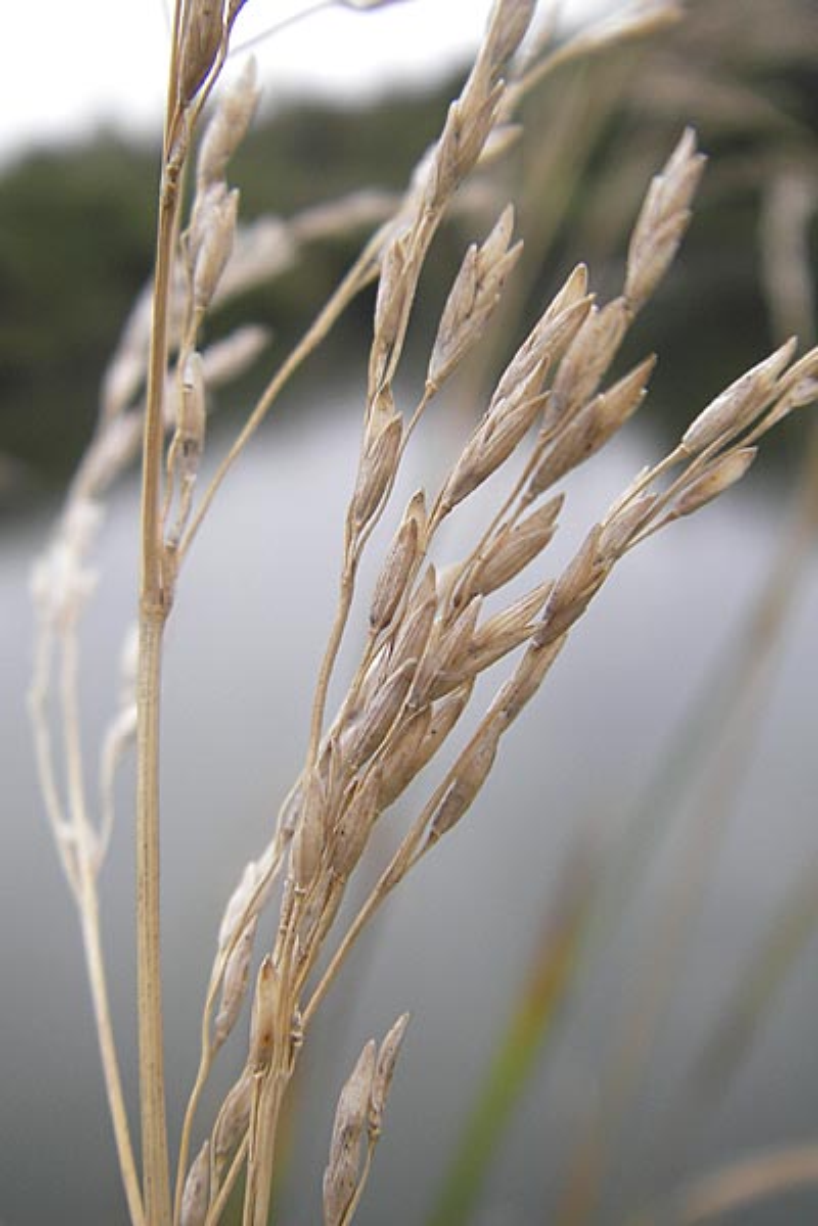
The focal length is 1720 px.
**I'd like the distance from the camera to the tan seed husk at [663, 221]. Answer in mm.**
76 mm.

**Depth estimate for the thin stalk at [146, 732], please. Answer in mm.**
70 mm.

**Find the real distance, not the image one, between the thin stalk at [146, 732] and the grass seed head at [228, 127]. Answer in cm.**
2.9 cm.

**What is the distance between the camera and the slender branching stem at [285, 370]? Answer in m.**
0.079 m.

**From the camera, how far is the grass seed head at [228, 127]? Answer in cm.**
8.0 cm.

